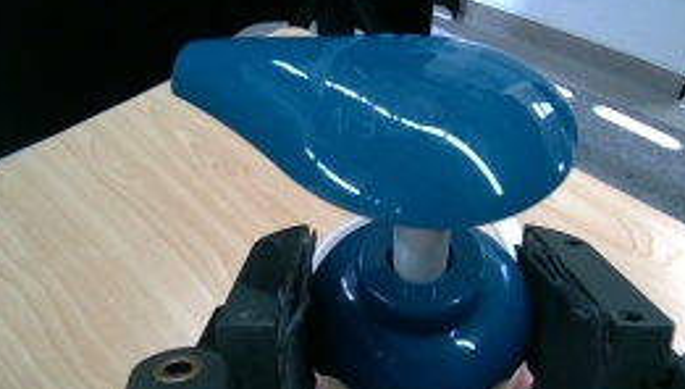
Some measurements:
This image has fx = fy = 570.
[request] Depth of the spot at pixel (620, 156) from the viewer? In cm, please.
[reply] 141.0 cm
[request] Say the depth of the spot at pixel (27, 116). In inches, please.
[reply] 42.3 in
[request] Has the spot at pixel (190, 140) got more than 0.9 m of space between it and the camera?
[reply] no
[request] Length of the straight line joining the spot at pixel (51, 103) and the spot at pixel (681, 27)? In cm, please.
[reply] 149.2 cm
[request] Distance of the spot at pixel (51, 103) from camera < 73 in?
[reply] yes
